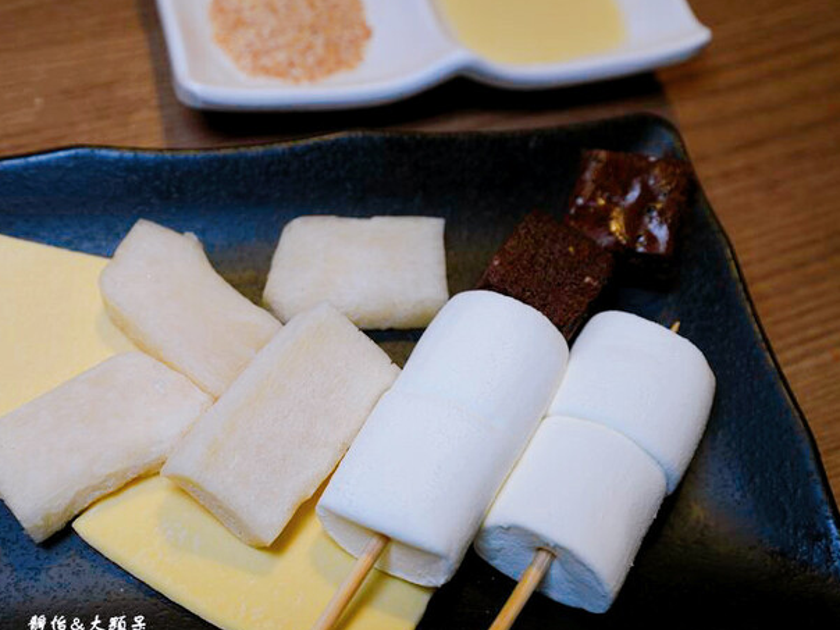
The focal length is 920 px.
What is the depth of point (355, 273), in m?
0.240
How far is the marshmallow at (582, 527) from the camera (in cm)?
21.1
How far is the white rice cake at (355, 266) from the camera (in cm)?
24.6
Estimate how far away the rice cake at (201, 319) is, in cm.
24.1
